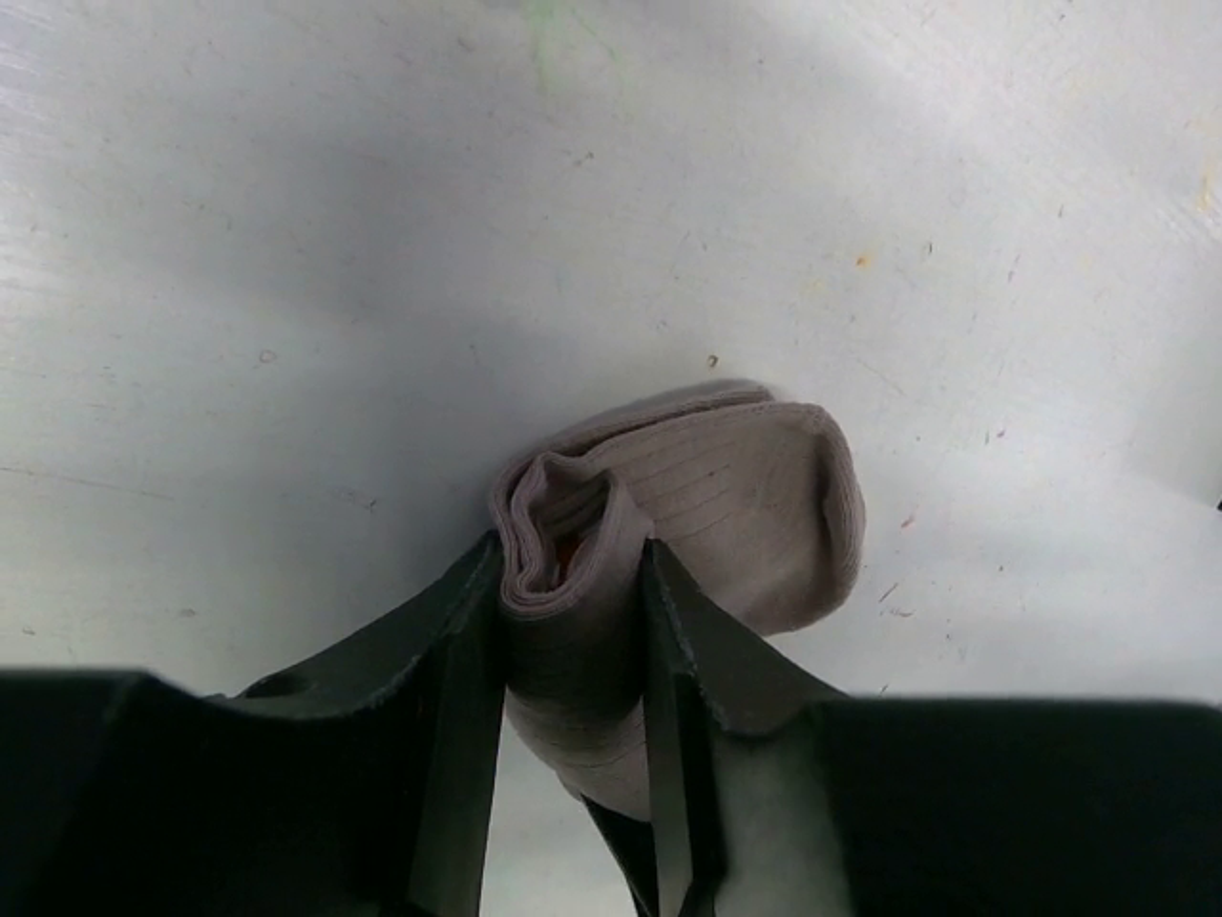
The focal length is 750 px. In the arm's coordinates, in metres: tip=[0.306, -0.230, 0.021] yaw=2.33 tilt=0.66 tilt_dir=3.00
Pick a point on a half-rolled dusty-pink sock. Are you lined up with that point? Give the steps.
Half-rolled dusty-pink sock: pixel (736, 476)
Spot straight below the gripper: (578, 552)
Offset right in the picture ≈ 0.043 m
Offset up in the picture ≈ 0.003 m
Picture right, in the arm's axes = (cos(yaw), sin(yaw)) = (cos(2.33), sin(2.33)) = (-0.688, 0.725)
Picture up, in the arm's axes = (-sin(yaw), cos(yaw)) = (-0.725, -0.688)
Move = offset right × picture right + offset up × picture up = 0.043 × (-0.688, 0.725) + 0.003 × (-0.725, -0.688) = (-0.032, 0.029) m
New position = tip + move = (0.306, -0.230) + (-0.032, 0.029) = (0.274, -0.201) m
Distance to move = √((-0.032)² + 0.029²) = 0.043 m
Lined up (within 0.02 m)? 0.043 ≥ 0.02, so no
